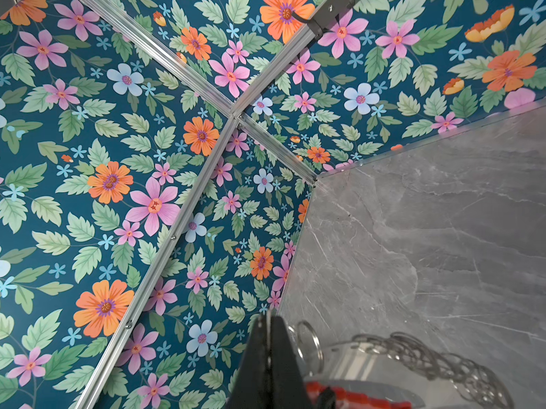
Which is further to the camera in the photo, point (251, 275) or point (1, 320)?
point (251, 275)

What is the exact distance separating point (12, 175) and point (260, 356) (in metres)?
0.683

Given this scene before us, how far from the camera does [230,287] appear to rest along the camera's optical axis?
28.53 inches

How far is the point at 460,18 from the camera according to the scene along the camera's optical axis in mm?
400

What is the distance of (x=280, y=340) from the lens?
0.257ft

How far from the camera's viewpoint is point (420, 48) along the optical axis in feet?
1.504

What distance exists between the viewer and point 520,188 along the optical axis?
40.6 centimetres

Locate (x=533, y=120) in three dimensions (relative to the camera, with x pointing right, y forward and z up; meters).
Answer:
(0.490, 0.437, 0.149)

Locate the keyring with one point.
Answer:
(401, 353)

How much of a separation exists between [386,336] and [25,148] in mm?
844

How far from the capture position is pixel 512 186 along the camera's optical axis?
1.367 ft

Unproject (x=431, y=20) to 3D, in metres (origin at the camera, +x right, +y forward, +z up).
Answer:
(0.288, 0.417, 0.317)

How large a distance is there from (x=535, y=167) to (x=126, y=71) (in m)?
0.936

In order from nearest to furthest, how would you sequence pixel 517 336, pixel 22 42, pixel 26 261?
1. pixel 517 336
2. pixel 26 261
3. pixel 22 42

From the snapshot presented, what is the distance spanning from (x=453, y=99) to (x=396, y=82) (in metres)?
0.127

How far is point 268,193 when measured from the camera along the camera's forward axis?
2.809ft

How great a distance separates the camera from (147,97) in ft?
2.123

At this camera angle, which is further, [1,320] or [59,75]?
[59,75]
